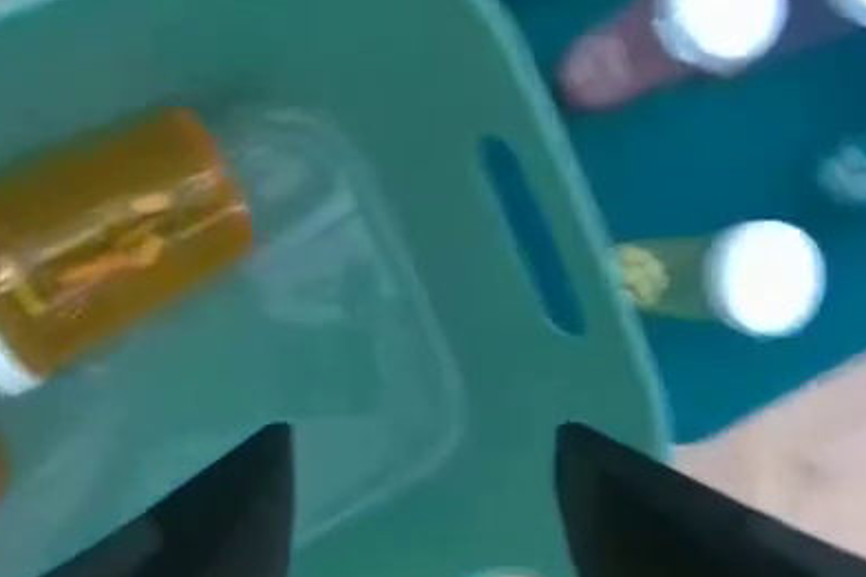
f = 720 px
Input: Moving the teal bin at (x=418, y=330) horizontally to reach the white cap at (x=763, y=270): right or left?
Output: right
Input: Would a 6.5 cm gap between the fingers be too small for the white cap at (x=763, y=270)? Write 1 for yes and 0 for no.
Output: 0
